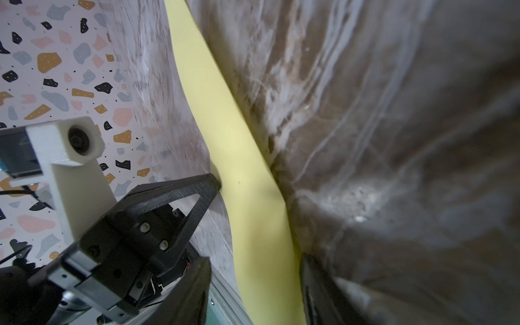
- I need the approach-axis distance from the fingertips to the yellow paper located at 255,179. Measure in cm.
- Still 2.7 cm.
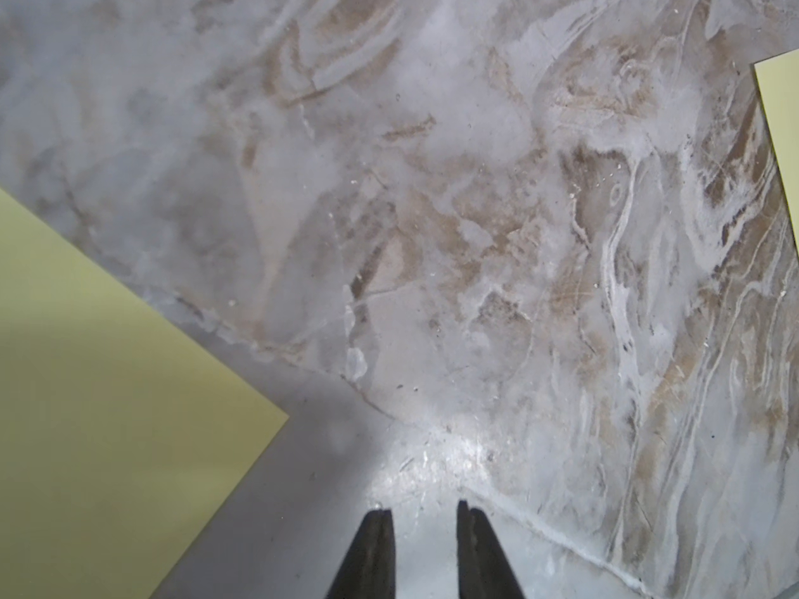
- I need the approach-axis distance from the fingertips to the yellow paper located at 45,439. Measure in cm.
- Still 0.6 cm.
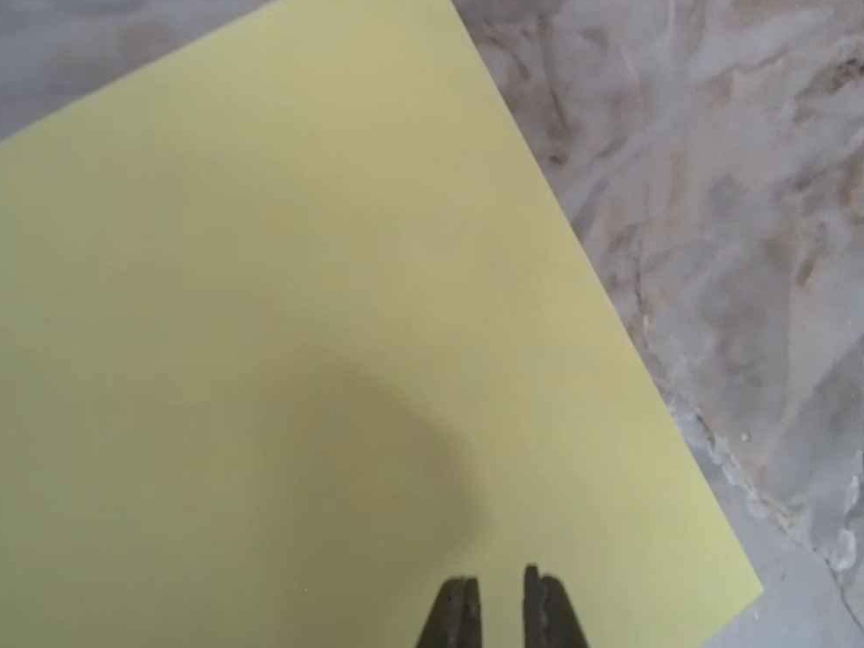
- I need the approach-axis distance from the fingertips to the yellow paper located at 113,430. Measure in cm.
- Still 1.4 cm.
